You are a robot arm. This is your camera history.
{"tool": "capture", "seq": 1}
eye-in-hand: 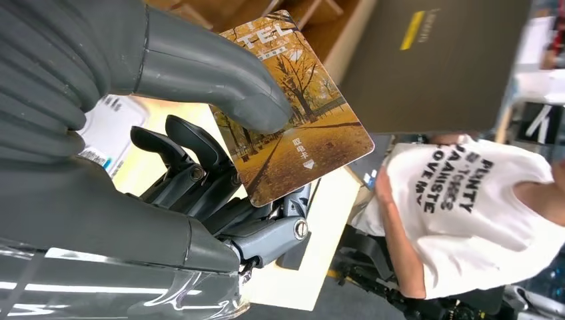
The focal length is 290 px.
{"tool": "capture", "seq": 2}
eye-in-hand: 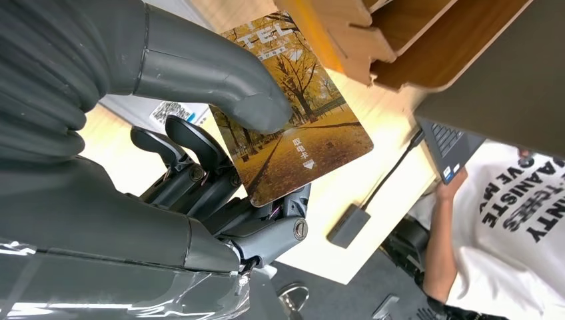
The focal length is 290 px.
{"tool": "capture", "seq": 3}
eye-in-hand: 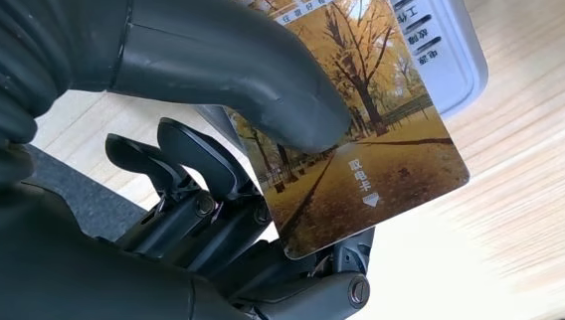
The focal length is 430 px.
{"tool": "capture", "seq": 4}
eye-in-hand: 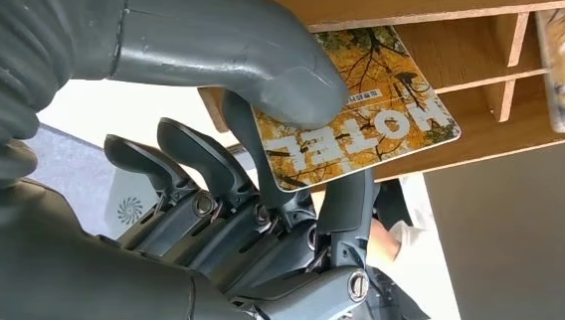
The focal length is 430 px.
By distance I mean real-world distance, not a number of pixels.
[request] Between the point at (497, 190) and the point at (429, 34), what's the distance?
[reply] 170 mm
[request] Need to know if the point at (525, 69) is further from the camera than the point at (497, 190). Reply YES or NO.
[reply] NO
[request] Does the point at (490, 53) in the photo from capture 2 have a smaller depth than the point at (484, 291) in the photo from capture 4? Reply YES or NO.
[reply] NO
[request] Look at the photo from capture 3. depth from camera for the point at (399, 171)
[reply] 125 mm
